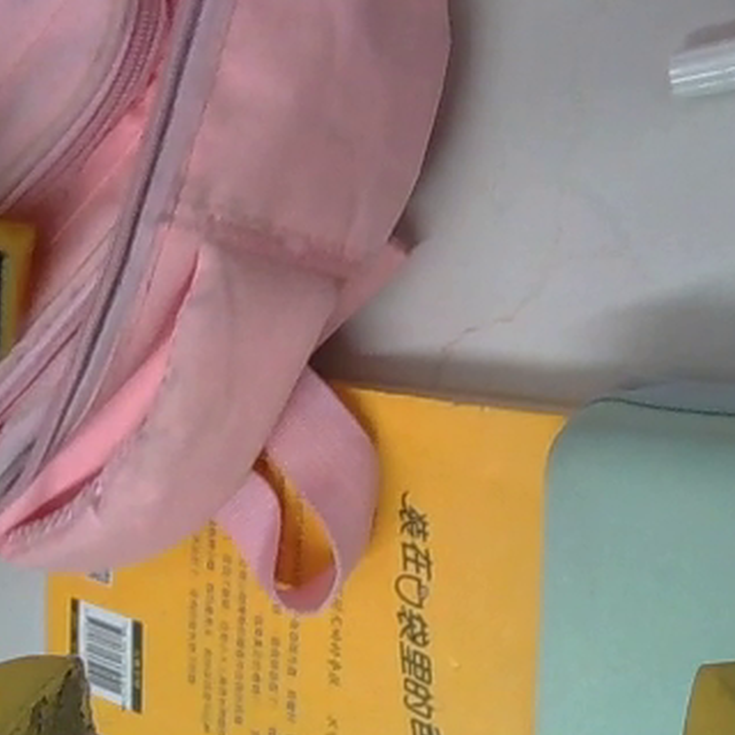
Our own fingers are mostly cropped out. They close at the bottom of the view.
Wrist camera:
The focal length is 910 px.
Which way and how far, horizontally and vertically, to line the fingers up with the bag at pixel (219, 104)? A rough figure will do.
left by 4 centimetres, up by 4 centimetres
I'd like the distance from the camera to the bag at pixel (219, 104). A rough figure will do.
20 centimetres
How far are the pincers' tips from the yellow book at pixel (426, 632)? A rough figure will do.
16 centimetres
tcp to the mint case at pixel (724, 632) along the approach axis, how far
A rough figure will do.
7 centimetres
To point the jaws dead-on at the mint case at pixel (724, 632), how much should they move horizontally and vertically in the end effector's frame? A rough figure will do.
right by 7 centimetres, down by 5 centimetres
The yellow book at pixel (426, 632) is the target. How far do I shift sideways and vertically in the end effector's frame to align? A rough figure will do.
right by 1 centimetre, down by 10 centimetres
